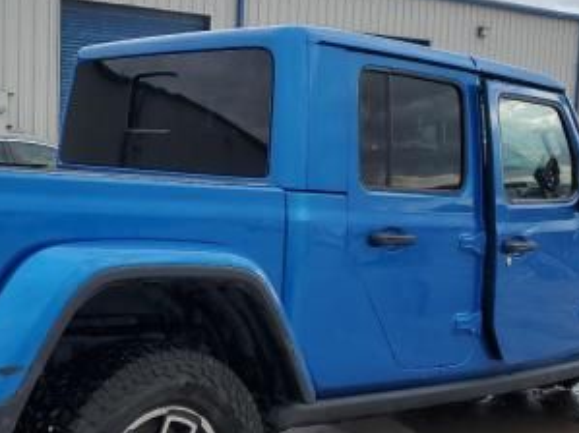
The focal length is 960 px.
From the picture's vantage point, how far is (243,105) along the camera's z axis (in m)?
3.67

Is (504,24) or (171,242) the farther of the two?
(504,24)

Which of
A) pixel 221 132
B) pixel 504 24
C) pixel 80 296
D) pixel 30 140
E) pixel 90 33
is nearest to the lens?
pixel 80 296

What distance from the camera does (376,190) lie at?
3.68 meters

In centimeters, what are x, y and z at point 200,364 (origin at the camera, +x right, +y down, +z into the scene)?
(-29, 47, 308)

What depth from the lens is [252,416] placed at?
320 centimetres

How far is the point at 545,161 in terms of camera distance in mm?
4585

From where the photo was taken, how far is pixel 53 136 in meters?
16.4

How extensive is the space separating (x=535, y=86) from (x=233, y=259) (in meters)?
2.18

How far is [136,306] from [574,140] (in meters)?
2.52

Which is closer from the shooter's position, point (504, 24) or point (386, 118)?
point (386, 118)

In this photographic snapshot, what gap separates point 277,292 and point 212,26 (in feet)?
51.5

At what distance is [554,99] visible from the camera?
15.6 feet

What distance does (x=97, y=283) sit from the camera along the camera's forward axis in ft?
8.93

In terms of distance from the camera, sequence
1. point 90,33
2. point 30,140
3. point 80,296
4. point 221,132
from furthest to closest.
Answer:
1. point 90,33
2. point 30,140
3. point 221,132
4. point 80,296

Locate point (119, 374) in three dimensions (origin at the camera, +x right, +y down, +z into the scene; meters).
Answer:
(-0.52, 0.48, 2.90)

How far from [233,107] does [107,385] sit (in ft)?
4.26

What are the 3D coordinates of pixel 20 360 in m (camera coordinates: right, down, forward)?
(-0.74, 0.40, 2.60)

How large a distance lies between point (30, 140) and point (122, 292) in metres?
6.95

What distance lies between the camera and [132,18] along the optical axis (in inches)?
677

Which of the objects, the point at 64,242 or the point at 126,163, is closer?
the point at 64,242

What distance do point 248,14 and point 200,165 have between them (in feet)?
50.8

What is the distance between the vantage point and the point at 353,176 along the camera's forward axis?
358cm
